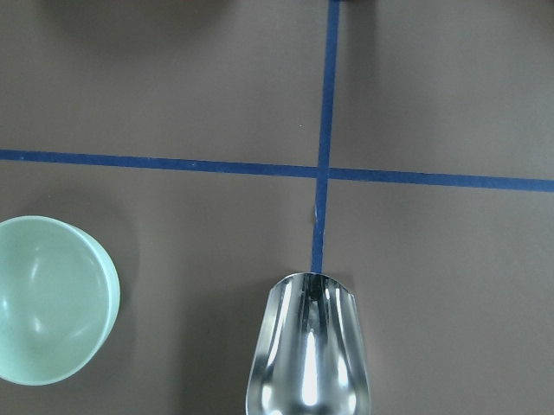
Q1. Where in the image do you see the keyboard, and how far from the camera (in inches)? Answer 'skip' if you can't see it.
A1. skip

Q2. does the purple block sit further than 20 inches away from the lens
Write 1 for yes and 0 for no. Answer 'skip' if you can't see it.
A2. skip

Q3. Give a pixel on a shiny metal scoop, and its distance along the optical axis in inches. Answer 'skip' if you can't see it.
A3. [306, 354], 13.0 inches

